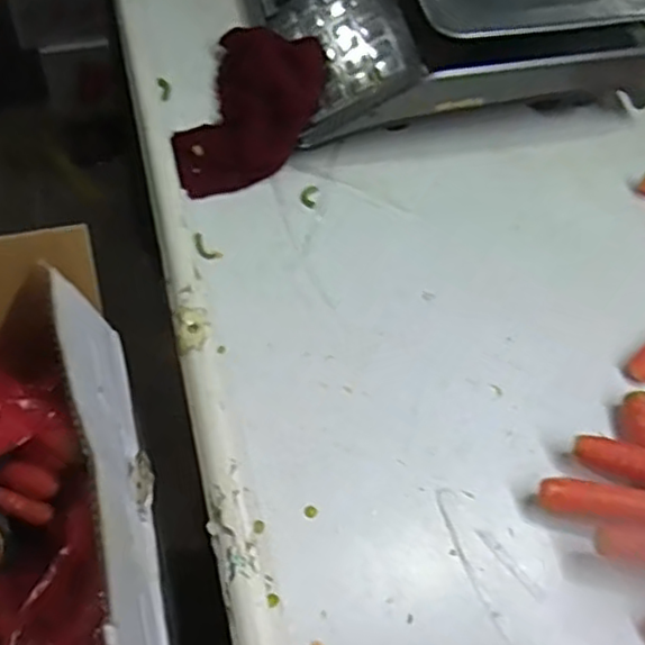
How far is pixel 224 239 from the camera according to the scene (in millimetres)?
680

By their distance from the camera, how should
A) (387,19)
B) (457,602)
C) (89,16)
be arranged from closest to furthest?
(457,602) → (387,19) → (89,16)

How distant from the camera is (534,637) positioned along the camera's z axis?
52.0 centimetres

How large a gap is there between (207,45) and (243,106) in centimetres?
14.5

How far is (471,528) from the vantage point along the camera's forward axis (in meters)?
0.555

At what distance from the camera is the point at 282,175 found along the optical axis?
2.368ft

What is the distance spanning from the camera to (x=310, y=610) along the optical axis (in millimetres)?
510

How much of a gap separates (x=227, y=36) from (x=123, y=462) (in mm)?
471

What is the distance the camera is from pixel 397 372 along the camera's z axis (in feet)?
2.038

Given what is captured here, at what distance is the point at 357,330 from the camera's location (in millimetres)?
640

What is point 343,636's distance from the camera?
503 millimetres

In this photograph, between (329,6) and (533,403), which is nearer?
(533,403)

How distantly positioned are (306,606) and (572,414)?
0.262 meters

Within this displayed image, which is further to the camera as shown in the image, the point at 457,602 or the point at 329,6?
the point at 329,6

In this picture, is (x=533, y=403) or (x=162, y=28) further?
(x=162, y=28)

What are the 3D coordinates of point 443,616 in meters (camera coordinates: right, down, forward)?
(0.082, 0.203, 0.519)

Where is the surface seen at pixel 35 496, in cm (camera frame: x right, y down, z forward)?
(-22.0, 13.3, 54.9)

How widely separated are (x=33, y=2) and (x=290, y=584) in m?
1.316

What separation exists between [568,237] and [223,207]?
316 mm

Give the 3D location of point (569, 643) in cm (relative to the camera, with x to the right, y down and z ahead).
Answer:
(16.6, 21.9, 52.0)

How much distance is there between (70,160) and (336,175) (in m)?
1.104

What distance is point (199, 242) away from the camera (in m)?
0.672

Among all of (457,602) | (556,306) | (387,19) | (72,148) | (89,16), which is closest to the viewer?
(457,602)
